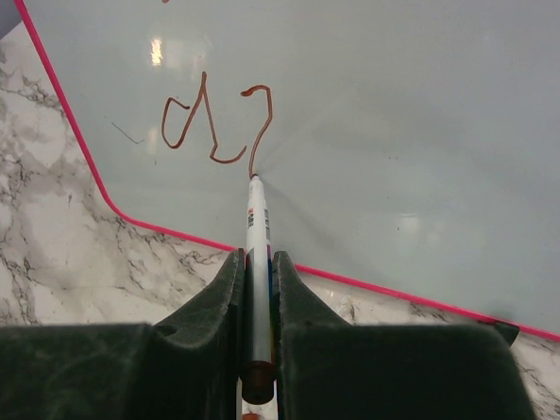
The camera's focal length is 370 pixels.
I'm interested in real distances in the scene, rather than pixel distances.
From the spot at (260, 7) to the spot at (61, 317) it is 28.0 centimetres.
The depth of the spot at (449, 144) is 16.1 centimetres.
Comparing the spot at (61, 317) and the spot at (198, 337), the more distant object is the spot at (61, 317).
From the viewpoint, the spot at (210, 111) is farther than the spot at (260, 7) by approximately 4.2 centimetres.
